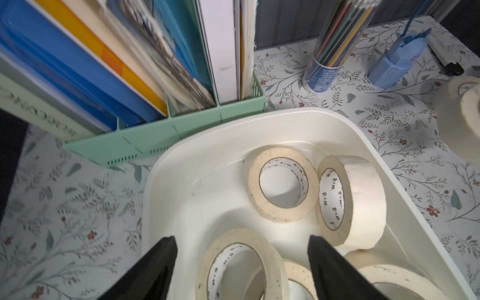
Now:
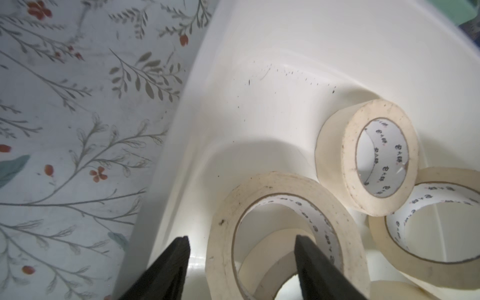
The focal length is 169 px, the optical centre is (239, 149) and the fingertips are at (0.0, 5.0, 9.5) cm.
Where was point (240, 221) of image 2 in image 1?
[209, 279]
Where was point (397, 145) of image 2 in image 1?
[294, 164]
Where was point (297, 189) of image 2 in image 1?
[232, 239]
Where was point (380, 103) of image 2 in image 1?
[262, 155]
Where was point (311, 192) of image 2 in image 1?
[239, 236]
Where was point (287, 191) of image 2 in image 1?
[227, 244]
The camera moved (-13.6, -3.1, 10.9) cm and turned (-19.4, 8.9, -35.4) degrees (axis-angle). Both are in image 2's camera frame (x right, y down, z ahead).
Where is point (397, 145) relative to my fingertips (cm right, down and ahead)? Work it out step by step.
Match in image 1: (294, 164)
Lens distortion: small
Corrected for the turn = (294, 164) rotated by (19.4, -8.9, 35.4) degrees = (266, 131)
Shift in x = 266 - 397 = -131 px
Pixels from centre = 266 - 239 = 27 px
Depth = (focal length × move right - pixels from centre × move ahead) / shift = (169 × (-13.6) - 27 × 10.9) / (-131) = (-2298.4 - 294.3) / (-131) = -2592.7 / (-131) = 19.8 cm
Right of the camera = (x - centre x) × depth / focal length = (397 - 239) × 19.8 / 169 = 18.5 cm
Down from the camera = (y - centre y) × depth / focal length = (145 - 149) × 19.8 / 169 = -0.5 cm
From the fingertips = (right, down, depth) - fingertips = (18.5, -0.5, 19.8) - (0.0, 5.0, 9.5) = (18.5, -5.5, 10.3) cm
Between the fingers? no
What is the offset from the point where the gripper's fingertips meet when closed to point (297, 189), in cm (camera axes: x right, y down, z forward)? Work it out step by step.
Match in image 1: (232, 239)
Lens distortion: small
Corrected for the turn = (232, 239) rotated by (19.4, -8.9, 35.4) degrees = (177, 153)
Shift in x = 177 - 297 = -120 px
Pixels from centre = 177 - 239 = -62 px
Depth = (focal length × move right - pixels from centre × move ahead) / shift = (169 × (-13.6) - (-62) × 10.9) / (-120) = (-2298.4 - (-675.8)) / (-120) = -1622.6 / (-120) = 13.5 cm
Right of the camera ≈ 4.7 cm
Down from the camera ≈ 3.0 cm
From the fingertips = (right, down, depth) - fingertips = (4.7, 3.0, 13.5) - (0.0, 5.0, 9.5) = (4.7, -2.0, 4.0) cm
Between the fingers? no
